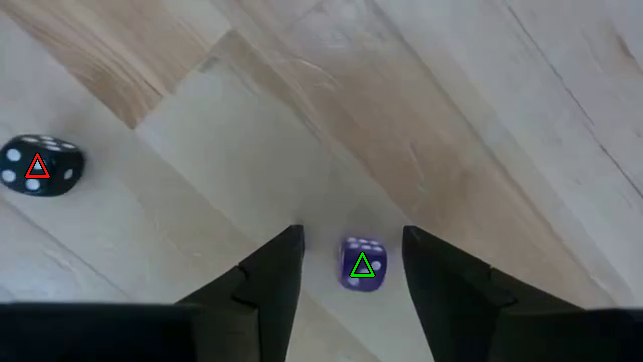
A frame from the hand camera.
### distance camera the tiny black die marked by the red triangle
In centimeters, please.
8.6 cm

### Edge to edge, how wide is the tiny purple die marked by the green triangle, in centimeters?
1.5 cm

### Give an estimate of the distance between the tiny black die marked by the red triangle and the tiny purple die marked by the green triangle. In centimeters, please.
9.5 cm

